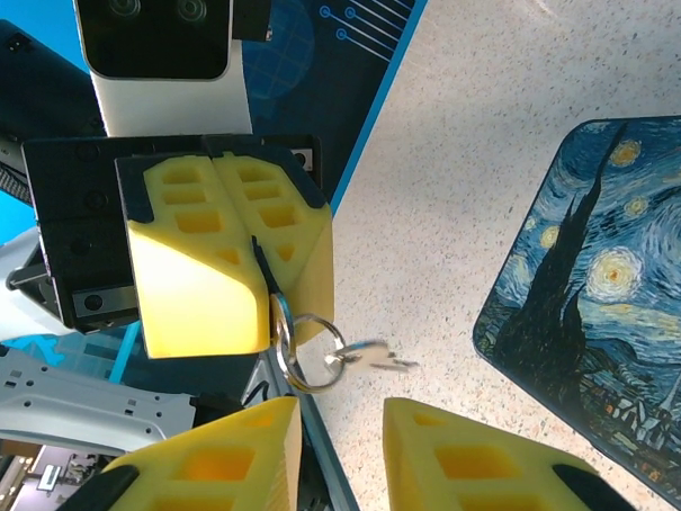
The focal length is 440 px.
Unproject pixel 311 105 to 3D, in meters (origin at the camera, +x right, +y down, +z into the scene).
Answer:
(-0.050, -0.258, 0.753)

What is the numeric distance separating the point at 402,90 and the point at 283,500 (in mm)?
652

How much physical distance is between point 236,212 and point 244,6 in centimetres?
7.2

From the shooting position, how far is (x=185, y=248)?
9.4 centimetres

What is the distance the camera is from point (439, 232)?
436mm

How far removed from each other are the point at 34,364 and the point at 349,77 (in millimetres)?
620

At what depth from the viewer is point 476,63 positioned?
0.482 m

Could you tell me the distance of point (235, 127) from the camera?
0.518ft

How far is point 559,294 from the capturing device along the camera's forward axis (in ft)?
0.644

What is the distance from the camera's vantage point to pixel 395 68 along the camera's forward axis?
742mm

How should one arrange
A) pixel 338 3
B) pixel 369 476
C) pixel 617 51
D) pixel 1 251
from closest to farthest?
pixel 1 251, pixel 617 51, pixel 369 476, pixel 338 3

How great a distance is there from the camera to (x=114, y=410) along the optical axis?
430 mm

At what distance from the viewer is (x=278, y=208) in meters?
0.114

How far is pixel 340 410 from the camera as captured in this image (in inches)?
19.36

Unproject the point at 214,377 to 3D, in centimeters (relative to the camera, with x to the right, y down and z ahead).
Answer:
(-23.8, 23.1, 82.8)

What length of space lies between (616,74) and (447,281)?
0.656ft

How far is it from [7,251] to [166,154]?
0.225 meters

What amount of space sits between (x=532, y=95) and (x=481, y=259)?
0.150 meters

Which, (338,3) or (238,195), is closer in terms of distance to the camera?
(238,195)

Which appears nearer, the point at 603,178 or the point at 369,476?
the point at 603,178

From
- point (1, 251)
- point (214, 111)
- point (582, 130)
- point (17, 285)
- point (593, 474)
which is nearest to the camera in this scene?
point (593, 474)

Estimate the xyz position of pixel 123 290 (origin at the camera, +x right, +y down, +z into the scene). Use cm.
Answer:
(-7.8, 1.3, 15.6)
